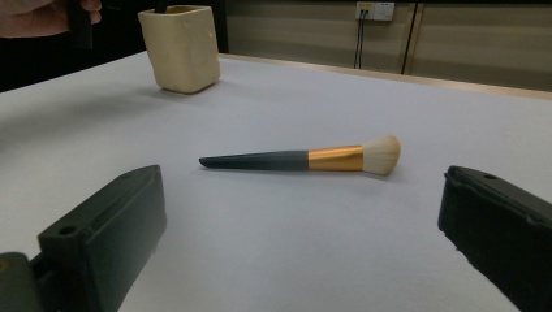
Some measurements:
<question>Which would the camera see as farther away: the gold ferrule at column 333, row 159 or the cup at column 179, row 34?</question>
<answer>The cup, it's more distant.</answer>
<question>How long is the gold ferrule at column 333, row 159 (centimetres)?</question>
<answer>Roughly 4.5 cm at its longest.</answer>
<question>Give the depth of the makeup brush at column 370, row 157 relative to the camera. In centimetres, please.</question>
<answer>Roughly 23.5 cm from the viewpoint.</answer>
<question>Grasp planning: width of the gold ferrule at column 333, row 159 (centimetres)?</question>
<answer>1.9 cm</answer>
